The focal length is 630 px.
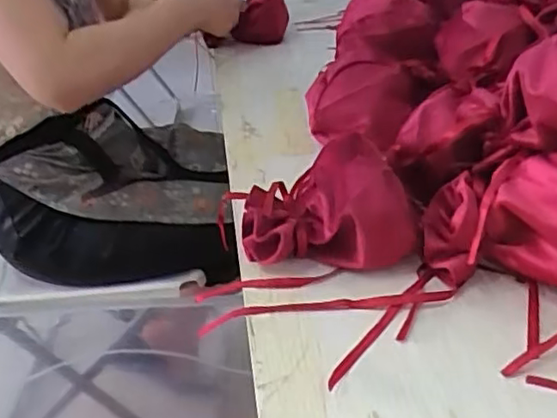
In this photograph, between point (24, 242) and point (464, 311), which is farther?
point (24, 242)

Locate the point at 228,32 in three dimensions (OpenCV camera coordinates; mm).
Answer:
(-76, -267, 948)

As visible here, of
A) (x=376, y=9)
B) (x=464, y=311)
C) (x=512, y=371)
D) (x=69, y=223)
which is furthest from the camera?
(x=69, y=223)

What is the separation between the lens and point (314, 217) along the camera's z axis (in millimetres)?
470

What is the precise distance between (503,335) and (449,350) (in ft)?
0.116

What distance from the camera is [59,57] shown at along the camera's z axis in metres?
0.738

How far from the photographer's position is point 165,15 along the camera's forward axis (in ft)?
3.085

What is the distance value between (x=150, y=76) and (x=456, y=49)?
2.211 metres

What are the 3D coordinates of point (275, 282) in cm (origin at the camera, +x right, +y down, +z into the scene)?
(-0.2, 5.2, 45.4)

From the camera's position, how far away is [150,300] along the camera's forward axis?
957 mm

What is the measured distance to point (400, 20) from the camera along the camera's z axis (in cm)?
65.0

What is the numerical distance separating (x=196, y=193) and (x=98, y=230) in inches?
6.15

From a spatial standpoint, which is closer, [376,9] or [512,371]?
[512,371]

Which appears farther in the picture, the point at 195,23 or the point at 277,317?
the point at 195,23

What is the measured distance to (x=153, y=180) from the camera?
1.004 meters

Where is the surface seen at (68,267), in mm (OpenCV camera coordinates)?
(-321, 90, 960)

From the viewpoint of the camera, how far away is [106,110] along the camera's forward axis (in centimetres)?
100.1

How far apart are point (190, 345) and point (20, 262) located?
290 millimetres

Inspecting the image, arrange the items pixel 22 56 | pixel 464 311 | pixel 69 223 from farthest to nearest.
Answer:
pixel 69 223, pixel 22 56, pixel 464 311

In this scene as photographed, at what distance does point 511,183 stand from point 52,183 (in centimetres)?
69.9

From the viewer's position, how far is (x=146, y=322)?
97.2cm

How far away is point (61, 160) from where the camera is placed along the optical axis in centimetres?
92.3

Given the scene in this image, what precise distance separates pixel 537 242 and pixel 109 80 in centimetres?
50.4
